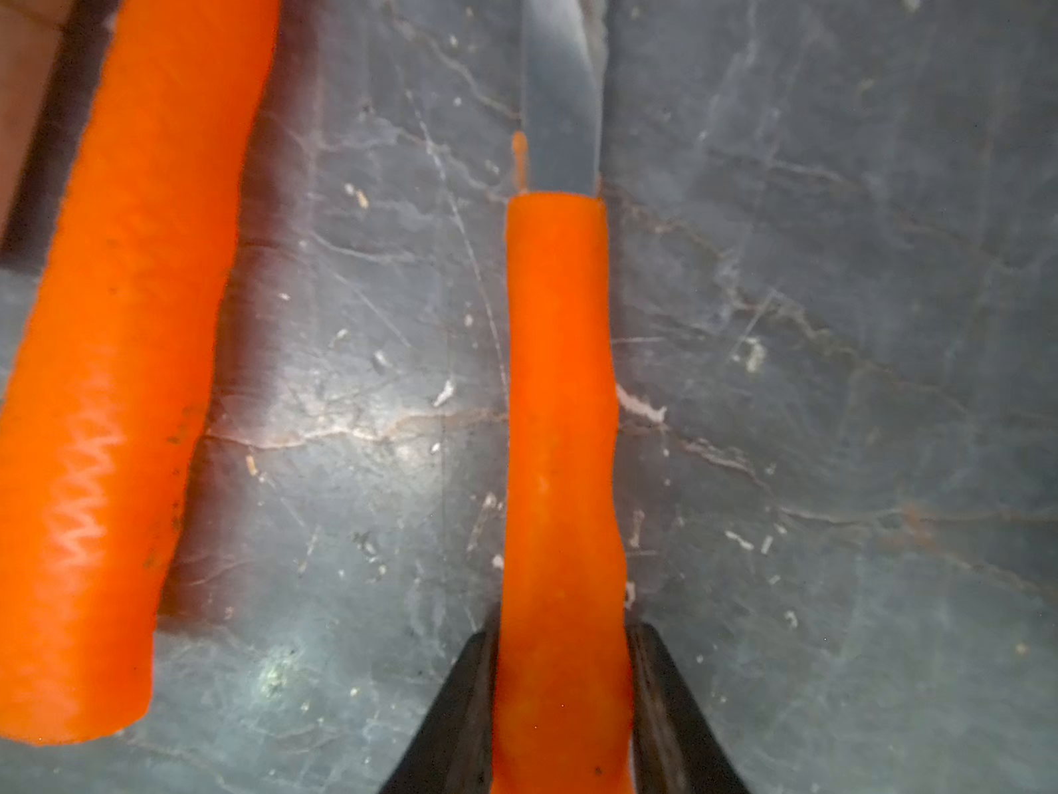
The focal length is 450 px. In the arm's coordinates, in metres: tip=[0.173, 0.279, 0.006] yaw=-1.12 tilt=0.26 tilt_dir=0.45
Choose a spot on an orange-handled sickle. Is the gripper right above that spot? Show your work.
Orange-handled sickle: at (44, 669)
Spot straight below the gripper: (566, 653)
Error right in the image ≈ -0.083 m
Error up in the image ≈ 0.014 m, ignoring height (the point only appears below the landing spot because of the viewpoint)
Image right, in the arm's axes = (cos(yaw), sin(yaw)) = (cos(-1.12), sin(-1.12)) = (0.436, -0.900)
Image up, in the arm's axes = (-sin(yaw), cos(yaw)) = (0.900, 0.436)
Move = error right · image right + error up · image up = -0.083 · (0.436, -0.900) + 0.014 · (0.900, 0.436) = (-0.024, 0.081) m
Goal = tip + move = (0.173, 0.279) + (-0.024, 0.081) = (0.149, 0.360) m
Length of the move = √((-0.024)² + 0.081²) = 0.084 m
Lined up (within 0.02 m)? 0.084 ≥ 0.02, so no
